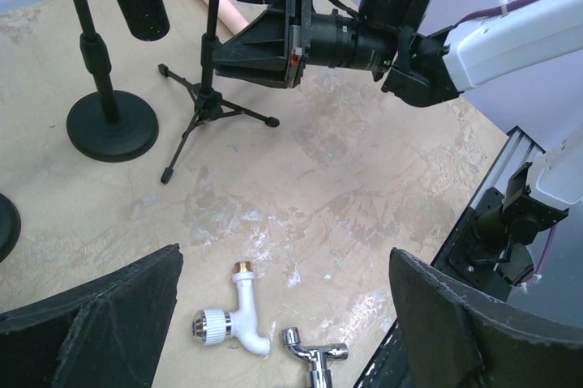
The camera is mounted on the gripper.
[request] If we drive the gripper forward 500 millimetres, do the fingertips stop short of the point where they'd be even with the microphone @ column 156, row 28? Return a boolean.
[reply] false
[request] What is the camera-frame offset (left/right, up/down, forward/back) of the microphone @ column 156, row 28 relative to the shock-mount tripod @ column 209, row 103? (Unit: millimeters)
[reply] left: 15 / up: 36 / back: 132
